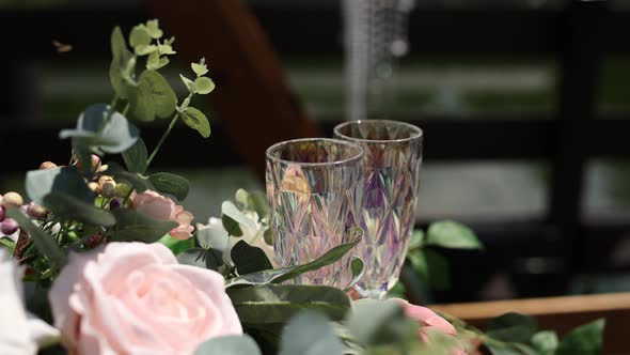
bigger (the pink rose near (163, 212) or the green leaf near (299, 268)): the green leaf
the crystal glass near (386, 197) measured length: 0.149 metres
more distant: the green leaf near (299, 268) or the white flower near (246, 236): the white flower
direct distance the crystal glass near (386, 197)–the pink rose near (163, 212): 0.240 metres
